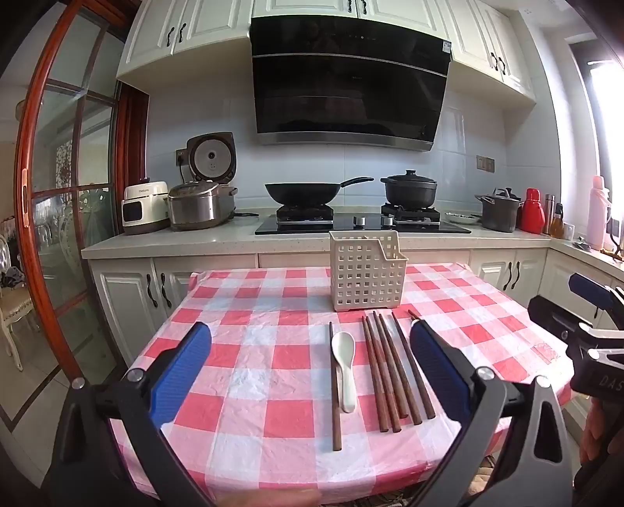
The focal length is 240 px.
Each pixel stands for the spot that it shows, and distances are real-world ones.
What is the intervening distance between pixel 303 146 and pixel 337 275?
94.2cm

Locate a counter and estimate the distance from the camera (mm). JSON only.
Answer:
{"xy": [164, 244], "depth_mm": 678}

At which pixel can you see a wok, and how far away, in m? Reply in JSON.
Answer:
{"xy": [300, 191], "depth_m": 0.854}

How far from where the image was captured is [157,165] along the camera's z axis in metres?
1.138

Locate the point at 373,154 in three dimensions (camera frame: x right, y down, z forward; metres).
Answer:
(0.338, -0.553, 1.187)

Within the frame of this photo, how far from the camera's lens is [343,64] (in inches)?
31.04

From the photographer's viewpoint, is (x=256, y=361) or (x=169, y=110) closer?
(x=256, y=361)

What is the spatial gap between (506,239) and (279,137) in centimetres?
110.4

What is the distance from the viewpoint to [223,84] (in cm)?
102.0

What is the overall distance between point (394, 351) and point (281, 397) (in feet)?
0.609

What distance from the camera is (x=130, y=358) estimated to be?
838mm

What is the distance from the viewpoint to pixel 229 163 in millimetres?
1078

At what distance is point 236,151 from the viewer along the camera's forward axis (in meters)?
1.151

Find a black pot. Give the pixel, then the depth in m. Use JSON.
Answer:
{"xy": [410, 189], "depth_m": 0.877}

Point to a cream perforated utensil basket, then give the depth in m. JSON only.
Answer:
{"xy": [367, 271], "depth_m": 0.447}

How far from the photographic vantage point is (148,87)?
906 mm

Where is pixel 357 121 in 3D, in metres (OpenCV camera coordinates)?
(0.222, -0.643, 1.000)

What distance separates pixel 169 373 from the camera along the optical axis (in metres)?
0.069

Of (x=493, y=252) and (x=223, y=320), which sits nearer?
(x=223, y=320)

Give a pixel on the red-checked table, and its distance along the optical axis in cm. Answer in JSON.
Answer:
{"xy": [250, 351], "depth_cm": 35.5}

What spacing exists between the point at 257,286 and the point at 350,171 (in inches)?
34.65

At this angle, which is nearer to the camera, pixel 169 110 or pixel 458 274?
pixel 458 274
